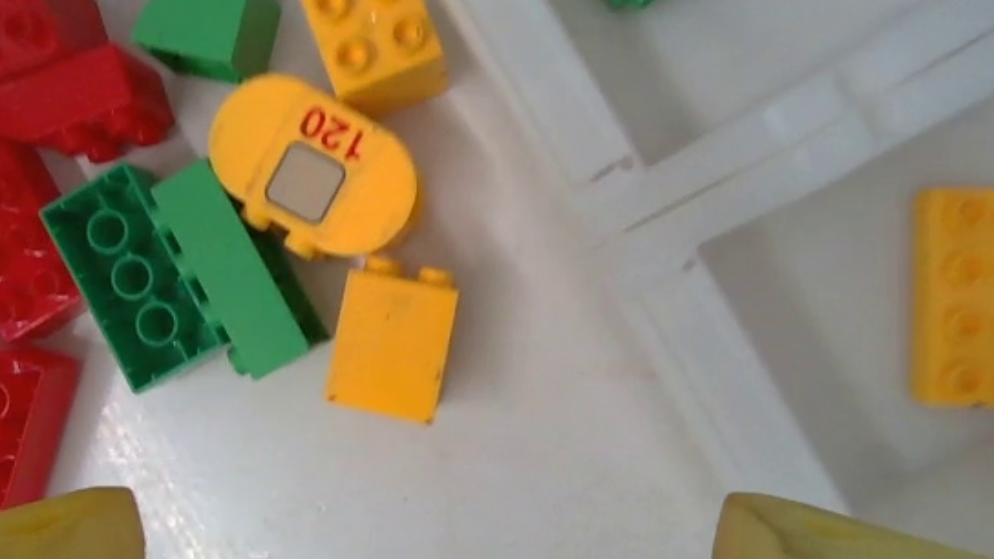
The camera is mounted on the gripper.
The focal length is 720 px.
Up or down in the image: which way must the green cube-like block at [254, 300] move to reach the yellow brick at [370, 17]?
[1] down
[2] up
2
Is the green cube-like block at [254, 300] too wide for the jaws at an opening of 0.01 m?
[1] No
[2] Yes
2
